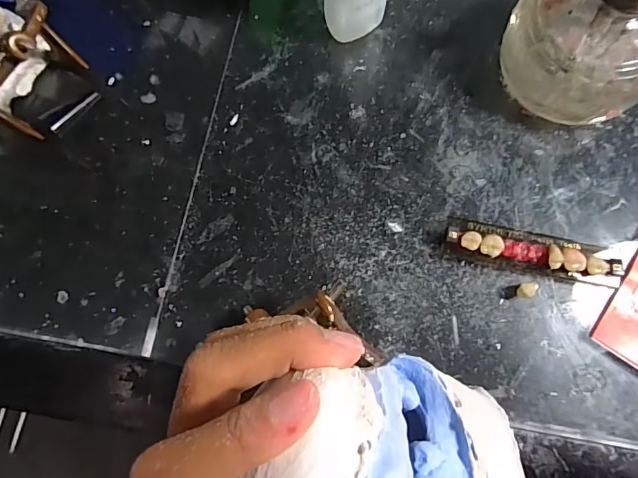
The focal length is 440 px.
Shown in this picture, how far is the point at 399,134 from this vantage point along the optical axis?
230 mm

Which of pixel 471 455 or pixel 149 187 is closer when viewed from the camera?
pixel 471 455

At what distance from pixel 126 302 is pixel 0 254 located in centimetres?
7.2

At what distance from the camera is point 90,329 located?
0.746ft

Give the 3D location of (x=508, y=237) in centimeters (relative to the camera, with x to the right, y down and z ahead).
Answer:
(9.3, -0.1, 20.7)

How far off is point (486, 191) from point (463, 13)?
10.8 centimetres

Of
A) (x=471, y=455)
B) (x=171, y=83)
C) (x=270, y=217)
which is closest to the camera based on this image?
(x=471, y=455)

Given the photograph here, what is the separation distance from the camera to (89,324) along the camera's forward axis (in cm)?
22.8

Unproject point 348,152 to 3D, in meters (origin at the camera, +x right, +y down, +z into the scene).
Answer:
(0.017, -0.047, 0.232)

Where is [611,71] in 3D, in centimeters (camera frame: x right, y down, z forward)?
(13.0, -7.4, 18.0)

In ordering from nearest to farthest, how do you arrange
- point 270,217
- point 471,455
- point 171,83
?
point 471,455, point 270,217, point 171,83

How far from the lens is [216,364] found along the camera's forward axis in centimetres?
12.5

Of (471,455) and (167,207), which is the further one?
(167,207)

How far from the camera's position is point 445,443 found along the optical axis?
0.132 meters

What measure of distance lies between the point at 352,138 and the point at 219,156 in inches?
2.85

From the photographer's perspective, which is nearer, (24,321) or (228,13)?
(24,321)

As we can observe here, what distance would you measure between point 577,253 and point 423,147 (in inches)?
3.63

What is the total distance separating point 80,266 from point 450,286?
0.188 metres

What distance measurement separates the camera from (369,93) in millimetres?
236

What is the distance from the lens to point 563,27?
18.3 centimetres

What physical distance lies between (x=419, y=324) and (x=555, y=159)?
0.368 ft

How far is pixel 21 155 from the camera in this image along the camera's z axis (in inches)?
9.90

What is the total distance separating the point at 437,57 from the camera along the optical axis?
237 millimetres
